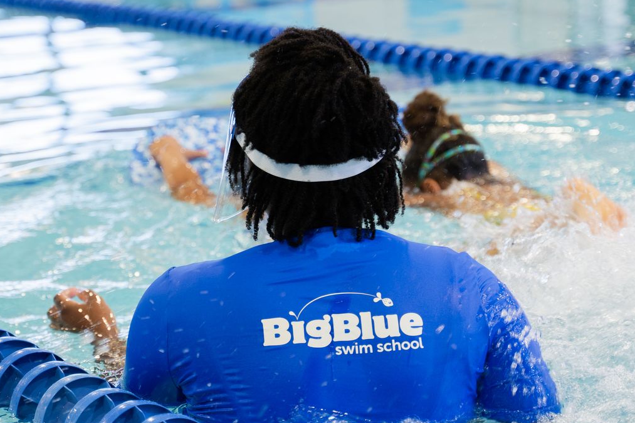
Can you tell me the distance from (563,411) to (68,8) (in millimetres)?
5930

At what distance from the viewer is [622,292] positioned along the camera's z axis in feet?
9.47

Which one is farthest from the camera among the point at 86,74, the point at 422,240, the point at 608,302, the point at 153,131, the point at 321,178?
the point at 86,74

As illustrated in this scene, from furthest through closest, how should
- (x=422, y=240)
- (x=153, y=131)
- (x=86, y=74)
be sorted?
(x=86, y=74), (x=153, y=131), (x=422, y=240)

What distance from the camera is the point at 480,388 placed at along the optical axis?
2069 millimetres

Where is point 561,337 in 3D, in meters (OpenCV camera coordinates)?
(0.47, 0.24, 2.67)

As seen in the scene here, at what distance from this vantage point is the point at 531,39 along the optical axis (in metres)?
6.49

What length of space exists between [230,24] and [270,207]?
15.8 ft

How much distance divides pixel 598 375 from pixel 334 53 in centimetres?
90

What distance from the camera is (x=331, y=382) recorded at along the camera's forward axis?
1933 millimetres

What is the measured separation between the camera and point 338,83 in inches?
72.3

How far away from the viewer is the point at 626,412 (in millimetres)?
2297

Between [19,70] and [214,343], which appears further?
[19,70]

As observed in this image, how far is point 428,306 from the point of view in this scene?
1.94 meters

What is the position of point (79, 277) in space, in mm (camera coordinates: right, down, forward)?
(-598, 166, 3454)

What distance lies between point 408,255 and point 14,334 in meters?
1.24

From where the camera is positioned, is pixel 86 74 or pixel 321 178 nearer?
pixel 321 178

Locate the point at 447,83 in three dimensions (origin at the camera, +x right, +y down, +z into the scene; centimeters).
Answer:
(53, -52, 568)

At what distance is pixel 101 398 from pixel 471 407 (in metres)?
0.64

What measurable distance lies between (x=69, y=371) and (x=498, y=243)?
1.18m

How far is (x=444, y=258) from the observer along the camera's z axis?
6.52 ft

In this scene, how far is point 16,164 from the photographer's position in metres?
4.54

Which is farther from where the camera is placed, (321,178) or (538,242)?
(538,242)
